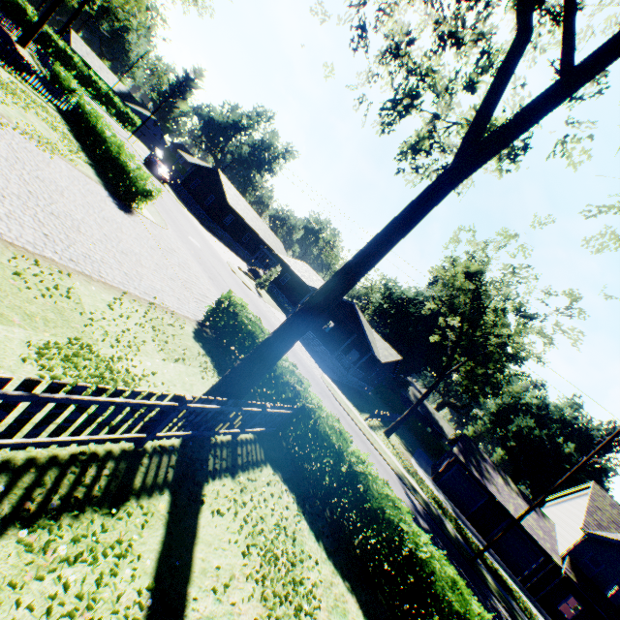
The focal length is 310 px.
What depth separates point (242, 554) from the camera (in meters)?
5.57

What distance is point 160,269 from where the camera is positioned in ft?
45.2

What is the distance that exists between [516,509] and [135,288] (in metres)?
35.5

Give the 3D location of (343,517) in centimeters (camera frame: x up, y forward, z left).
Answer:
(-572, 854, -92)

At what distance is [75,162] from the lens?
15859 millimetres

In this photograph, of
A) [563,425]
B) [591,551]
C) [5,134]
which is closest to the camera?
[5,134]

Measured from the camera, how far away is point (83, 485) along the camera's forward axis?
4.31 meters

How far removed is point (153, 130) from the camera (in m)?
68.8

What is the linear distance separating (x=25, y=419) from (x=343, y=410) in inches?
801

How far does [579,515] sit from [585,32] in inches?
1453

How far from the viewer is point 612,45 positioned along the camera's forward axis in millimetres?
5609

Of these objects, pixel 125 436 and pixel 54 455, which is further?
pixel 125 436

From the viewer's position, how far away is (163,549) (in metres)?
4.53

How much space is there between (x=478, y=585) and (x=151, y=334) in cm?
1994

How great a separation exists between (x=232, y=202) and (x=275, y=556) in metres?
43.2

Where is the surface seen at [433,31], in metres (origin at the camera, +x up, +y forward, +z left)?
(10.09, 11.23, -4.47)

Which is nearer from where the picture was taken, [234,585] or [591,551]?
[234,585]

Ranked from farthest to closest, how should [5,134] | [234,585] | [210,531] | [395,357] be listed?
[395,357]
[5,134]
[210,531]
[234,585]

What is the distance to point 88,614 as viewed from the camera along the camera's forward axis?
3359 mm

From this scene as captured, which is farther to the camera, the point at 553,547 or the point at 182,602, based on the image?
the point at 553,547

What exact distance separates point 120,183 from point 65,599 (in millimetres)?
20647

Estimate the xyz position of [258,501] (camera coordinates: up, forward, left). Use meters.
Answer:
(-4.34, 7.03, 1.18)

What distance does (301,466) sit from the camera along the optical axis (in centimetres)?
962
